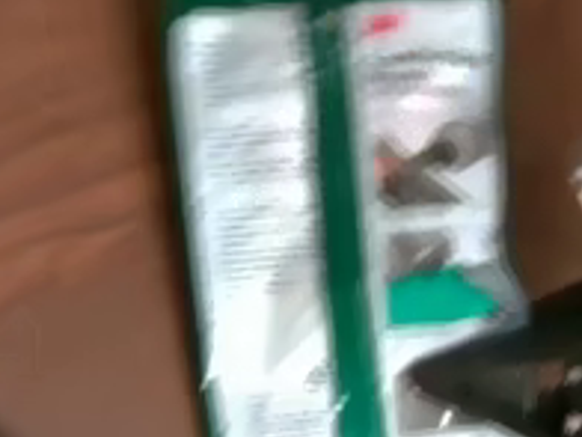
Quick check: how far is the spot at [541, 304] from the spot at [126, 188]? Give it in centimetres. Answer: 18
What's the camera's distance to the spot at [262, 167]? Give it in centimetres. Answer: 40
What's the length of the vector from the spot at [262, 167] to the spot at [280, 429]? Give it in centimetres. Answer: 11
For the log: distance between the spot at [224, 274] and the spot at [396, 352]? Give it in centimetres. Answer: 8
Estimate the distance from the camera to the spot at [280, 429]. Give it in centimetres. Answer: 41
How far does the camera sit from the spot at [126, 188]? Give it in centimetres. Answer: 42
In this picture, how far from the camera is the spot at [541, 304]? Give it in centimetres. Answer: 40
